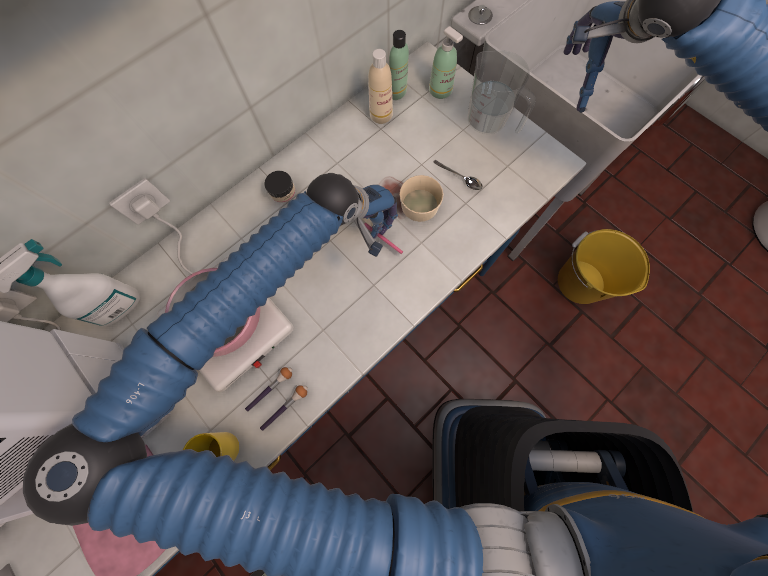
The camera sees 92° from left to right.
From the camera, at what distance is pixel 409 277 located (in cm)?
84.1

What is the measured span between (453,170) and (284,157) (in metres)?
0.426

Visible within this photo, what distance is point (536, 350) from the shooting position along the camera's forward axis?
63.58 inches

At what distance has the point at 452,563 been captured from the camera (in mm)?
433

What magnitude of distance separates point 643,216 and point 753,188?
0.582 m

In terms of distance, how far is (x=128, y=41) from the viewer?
1.823ft

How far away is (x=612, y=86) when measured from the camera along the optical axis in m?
1.348

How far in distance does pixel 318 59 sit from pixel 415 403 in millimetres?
1264

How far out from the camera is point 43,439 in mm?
511

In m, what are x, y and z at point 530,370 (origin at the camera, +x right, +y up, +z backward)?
(0.626, -0.353, -1.591)

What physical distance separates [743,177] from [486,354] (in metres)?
1.595

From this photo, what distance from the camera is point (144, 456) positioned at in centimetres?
46.6

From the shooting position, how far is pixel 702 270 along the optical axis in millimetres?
1707

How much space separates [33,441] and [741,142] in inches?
112.70

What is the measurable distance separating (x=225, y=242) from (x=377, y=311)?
0.397 m

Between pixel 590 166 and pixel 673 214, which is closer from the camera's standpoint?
pixel 590 166

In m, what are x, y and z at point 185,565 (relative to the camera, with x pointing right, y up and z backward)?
(-0.749, -1.047, -1.404)

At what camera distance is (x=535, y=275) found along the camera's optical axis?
1.716 m

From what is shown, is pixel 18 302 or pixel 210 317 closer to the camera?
pixel 210 317

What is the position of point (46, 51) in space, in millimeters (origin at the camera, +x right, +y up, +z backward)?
(-453, 317, -499)

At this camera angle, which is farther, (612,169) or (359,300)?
(612,169)

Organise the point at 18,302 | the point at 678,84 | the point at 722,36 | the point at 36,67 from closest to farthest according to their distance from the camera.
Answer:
the point at 722,36 → the point at 36,67 → the point at 18,302 → the point at 678,84

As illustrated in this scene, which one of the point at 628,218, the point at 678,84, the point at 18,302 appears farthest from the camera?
the point at 628,218
